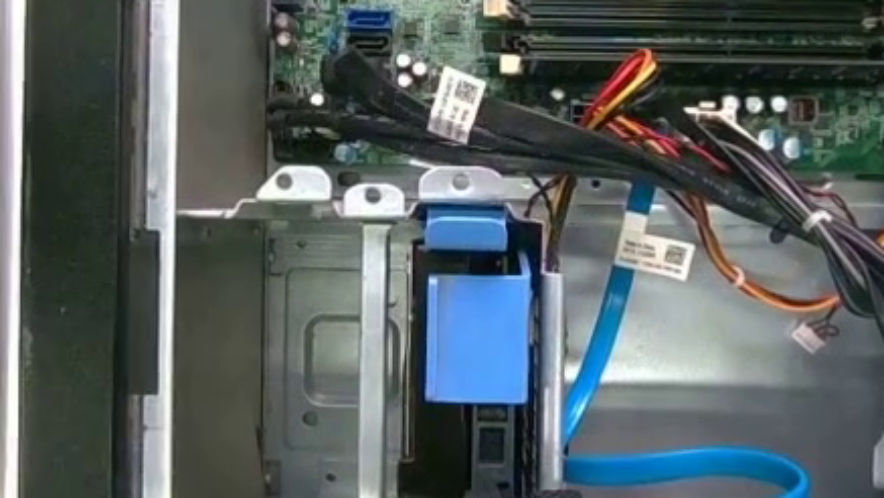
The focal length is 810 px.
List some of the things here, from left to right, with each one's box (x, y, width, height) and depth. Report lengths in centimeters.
1. blue plastic latch: [425, 253, 107, 152]; 16.4 cm
2. blue plastic latch: [425, 204, 83, 49]; 15.9 cm

